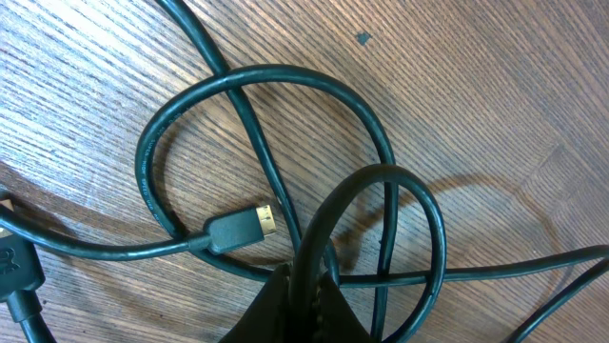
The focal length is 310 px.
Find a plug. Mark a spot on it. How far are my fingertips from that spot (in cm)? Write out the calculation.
Where the fingertips would meet: at (302, 281), depth ≈ 9.5 cm
Plug: at (238, 229), depth ≈ 12.3 cm
Ahead = object depth − fingertip depth = 12.3 − 9.5 = 2.8 cm
Right of the fingertips ≈ -2.6 cm
Down from the fingertips ≈ -1.1 cm
Distance = √(ahead² + right² + down²) = √(2.8² + (-2.6)² + (-1.1)²) = 4.0 cm
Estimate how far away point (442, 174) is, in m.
0.152
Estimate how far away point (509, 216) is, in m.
0.174
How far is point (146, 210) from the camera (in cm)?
12.0
